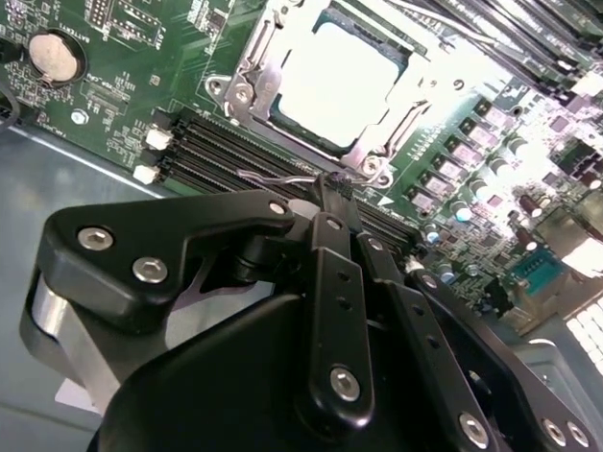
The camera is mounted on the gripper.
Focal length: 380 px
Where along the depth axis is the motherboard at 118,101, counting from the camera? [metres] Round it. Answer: The camera is 0.18 metres from the motherboard at 118,101.
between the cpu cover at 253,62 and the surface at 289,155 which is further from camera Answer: The surface at 289,155 lies farther out.
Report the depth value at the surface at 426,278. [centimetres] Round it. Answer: Approximately 12 centimetres.
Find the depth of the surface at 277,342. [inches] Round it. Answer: About 3 inches.
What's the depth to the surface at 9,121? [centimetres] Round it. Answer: That's 17 centimetres.
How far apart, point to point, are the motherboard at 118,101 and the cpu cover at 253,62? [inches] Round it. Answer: About 3 inches apart.
